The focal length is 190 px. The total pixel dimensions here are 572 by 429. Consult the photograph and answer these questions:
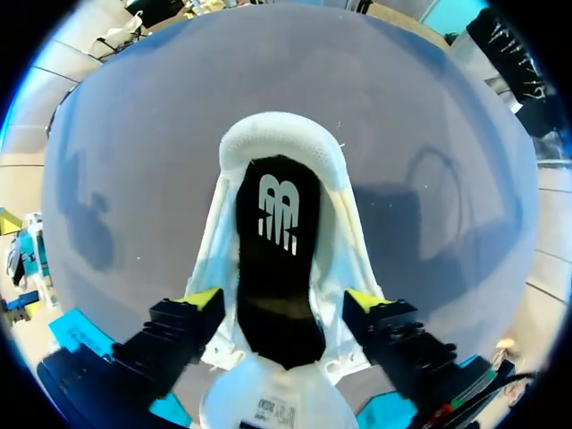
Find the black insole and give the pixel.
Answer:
(278, 286)

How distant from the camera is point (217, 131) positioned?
0.17 m

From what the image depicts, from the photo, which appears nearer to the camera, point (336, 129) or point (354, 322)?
point (354, 322)

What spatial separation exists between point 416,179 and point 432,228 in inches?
2.36

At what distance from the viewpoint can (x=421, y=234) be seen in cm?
17.0

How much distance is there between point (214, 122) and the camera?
0.552ft

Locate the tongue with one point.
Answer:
[269, 405]

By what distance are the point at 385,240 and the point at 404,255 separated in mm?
32

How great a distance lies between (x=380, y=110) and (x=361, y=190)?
3.70 inches

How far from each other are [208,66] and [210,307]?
0.816 feet

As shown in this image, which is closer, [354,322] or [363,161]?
[354,322]

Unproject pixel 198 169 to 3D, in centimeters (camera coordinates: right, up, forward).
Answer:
(-8.7, 5.0, 17.4)

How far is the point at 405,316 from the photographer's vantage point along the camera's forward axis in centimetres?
6.0

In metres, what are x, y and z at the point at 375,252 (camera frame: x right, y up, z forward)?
(0.093, -0.034, 0.174)

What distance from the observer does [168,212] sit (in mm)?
180

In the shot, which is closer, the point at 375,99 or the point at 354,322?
the point at 354,322

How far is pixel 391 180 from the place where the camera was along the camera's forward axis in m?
0.17

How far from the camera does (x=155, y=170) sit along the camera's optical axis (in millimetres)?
176

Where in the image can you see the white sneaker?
[344, 232]

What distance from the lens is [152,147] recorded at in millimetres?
173
